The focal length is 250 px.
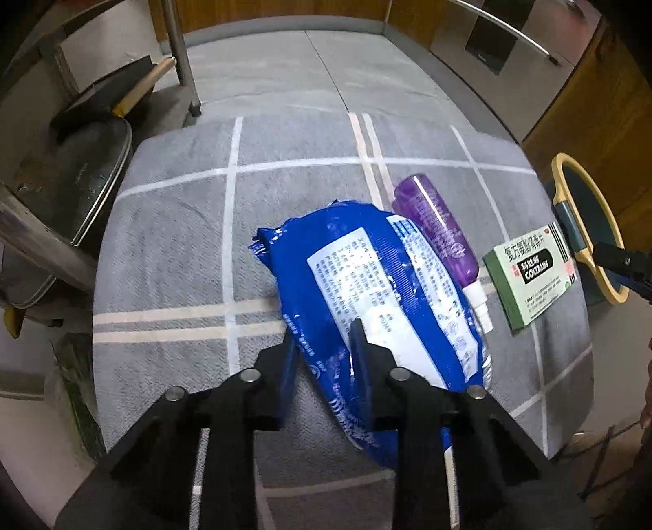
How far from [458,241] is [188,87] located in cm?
66.7

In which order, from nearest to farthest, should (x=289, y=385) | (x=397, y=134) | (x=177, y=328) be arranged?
1. (x=289, y=385)
2. (x=177, y=328)
3. (x=397, y=134)

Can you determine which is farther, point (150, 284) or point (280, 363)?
point (150, 284)

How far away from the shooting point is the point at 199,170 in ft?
0.620

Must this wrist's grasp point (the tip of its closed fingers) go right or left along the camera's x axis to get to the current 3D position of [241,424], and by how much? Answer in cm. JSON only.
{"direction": "left", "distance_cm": 2.2}

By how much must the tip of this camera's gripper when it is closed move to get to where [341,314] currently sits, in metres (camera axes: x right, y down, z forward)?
(0.009, -0.013, -0.014)

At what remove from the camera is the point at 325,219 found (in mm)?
120

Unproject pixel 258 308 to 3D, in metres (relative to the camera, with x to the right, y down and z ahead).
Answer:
(-0.041, 0.026, 0.154)

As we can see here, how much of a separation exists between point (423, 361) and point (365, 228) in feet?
0.250

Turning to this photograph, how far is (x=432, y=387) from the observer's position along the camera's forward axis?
0.070 m

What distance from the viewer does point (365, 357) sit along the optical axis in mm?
92

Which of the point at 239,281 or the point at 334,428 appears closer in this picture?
the point at 334,428

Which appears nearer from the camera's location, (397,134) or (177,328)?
(177,328)

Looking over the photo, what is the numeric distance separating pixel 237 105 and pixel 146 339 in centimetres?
66.9

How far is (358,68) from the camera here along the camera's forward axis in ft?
2.291

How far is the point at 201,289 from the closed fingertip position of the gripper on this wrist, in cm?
8.7

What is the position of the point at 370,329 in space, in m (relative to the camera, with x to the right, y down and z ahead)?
(0.023, 0.030, 0.119)

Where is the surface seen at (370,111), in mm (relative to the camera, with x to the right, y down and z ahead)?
(132, -433, 589)

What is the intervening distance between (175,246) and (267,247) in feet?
0.325

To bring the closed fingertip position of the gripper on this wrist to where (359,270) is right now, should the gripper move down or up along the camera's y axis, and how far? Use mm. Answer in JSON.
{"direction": "up", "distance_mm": 33}

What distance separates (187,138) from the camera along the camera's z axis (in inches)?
7.95

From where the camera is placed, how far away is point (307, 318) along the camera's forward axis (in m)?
0.113

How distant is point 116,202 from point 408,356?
27.0 centimetres

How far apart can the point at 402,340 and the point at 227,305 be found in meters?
0.108

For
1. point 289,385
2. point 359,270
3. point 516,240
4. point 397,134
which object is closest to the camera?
point 289,385

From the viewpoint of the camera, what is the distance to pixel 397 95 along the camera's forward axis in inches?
25.34

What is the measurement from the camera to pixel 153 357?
0.438 feet
